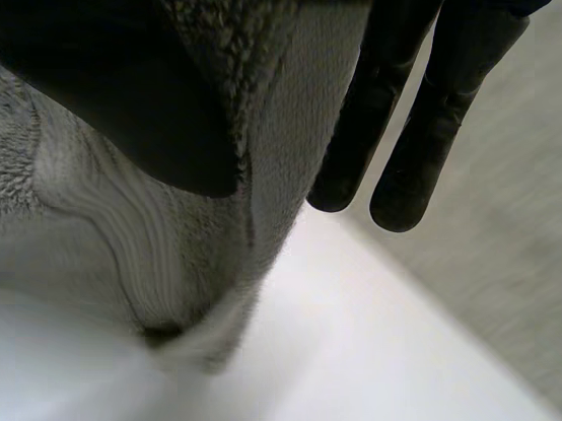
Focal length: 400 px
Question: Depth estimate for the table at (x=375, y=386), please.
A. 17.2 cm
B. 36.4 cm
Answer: B

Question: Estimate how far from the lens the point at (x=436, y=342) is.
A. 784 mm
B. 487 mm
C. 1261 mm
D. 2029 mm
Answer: B

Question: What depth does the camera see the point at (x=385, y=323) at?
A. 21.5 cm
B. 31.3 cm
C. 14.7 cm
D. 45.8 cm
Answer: D

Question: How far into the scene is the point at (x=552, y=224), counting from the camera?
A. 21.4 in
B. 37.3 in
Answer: A

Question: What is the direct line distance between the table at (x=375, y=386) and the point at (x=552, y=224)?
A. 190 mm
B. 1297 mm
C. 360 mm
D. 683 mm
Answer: C

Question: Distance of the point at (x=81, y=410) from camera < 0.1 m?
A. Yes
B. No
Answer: B

